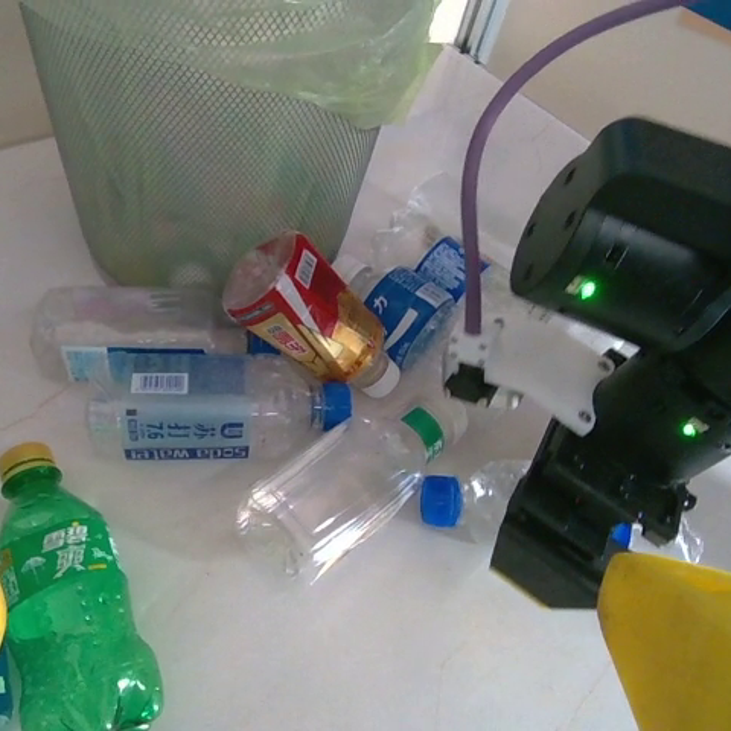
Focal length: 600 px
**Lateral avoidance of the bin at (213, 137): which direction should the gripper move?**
Right.

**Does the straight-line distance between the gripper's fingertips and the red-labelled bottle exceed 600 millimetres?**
No.

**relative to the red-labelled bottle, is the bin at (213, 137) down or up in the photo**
Up.

